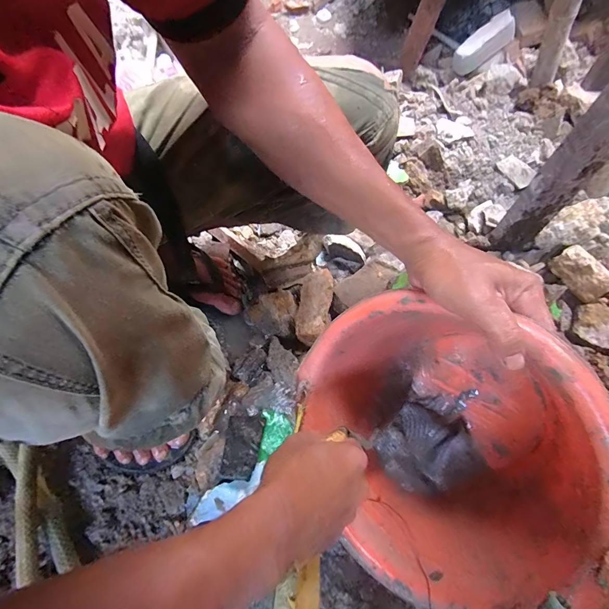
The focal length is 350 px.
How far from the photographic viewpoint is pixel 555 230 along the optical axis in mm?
645

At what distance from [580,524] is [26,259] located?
15.40 inches

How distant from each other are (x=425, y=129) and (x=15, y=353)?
961 millimetres

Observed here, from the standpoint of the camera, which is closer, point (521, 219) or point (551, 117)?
point (521, 219)

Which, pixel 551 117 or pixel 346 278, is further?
pixel 551 117

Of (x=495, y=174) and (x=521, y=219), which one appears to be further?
(x=495, y=174)

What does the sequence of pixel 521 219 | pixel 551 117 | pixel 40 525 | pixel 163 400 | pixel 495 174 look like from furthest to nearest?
pixel 551 117 → pixel 495 174 → pixel 521 219 → pixel 40 525 → pixel 163 400

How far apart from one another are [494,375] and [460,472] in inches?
5.40

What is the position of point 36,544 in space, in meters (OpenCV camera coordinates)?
(-0.300, 0.268, 0.387)

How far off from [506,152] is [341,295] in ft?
1.909

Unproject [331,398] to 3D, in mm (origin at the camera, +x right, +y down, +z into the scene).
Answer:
(33, 114, 422)

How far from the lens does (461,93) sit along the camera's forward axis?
985 millimetres

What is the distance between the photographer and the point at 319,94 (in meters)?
0.289

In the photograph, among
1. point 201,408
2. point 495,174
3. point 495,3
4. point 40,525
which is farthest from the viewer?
point 495,3

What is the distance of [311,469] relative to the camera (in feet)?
0.870

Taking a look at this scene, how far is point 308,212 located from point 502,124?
77.2 cm

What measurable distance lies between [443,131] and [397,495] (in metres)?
0.824

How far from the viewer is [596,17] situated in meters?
1.185

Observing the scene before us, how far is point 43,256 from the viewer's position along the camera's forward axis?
0.106 meters

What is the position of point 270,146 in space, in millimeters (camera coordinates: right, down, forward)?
(-30, -140, 307)

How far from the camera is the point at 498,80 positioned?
1.043 m

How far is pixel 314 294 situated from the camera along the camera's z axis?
0.575 m

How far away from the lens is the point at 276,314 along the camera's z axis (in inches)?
22.87
